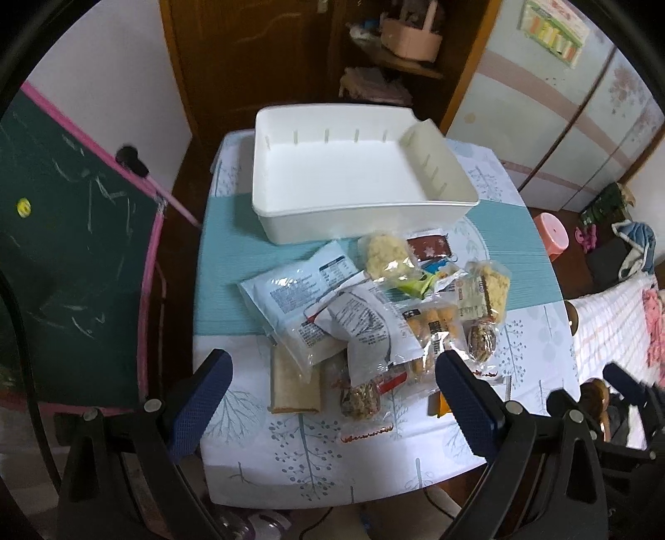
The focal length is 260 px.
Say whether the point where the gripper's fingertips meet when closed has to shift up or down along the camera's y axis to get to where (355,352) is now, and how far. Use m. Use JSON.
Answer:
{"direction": "down", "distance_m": 0.033}

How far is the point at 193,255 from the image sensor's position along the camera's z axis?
1.059m

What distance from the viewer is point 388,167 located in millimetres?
438

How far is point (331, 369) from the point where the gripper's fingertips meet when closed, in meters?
0.180

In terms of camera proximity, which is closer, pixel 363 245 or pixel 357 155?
pixel 363 245

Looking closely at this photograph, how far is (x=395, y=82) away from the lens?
0.966 m

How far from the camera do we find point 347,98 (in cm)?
106.2

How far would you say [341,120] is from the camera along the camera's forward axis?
0.407 meters

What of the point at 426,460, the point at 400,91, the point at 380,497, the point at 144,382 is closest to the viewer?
the point at 380,497

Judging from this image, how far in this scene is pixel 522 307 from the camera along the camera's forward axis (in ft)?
1.154

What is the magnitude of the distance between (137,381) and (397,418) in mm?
474

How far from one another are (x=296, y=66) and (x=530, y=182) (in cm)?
156.5

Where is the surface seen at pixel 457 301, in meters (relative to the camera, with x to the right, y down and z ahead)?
(0.174, 0.027, 0.322)

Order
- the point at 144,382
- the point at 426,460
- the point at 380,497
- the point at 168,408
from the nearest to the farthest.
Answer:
the point at 168,408
the point at 380,497
the point at 426,460
the point at 144,382

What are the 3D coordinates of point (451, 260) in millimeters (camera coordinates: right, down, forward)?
(191, -34, 371)

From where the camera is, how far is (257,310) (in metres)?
0.281

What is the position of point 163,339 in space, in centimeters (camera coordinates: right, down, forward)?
(-70.6, 24.6, 89.7)

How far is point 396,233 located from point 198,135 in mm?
1609

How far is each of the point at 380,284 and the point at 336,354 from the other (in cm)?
10.0

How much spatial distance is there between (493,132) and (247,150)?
1083 millimetres

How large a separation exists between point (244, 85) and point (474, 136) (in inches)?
49.18

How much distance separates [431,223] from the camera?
1.153 feet

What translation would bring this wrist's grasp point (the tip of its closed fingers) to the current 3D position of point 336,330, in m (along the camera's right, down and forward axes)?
(0.006, 0.015, 0.129)

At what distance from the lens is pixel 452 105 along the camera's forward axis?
0.720 meters

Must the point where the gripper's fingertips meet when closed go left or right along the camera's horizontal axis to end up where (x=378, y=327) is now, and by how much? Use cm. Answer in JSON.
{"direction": "right", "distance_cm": 4.5}

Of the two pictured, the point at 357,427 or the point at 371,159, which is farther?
the point at 371,159

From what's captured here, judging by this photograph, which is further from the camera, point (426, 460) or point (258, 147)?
point (258, 147)
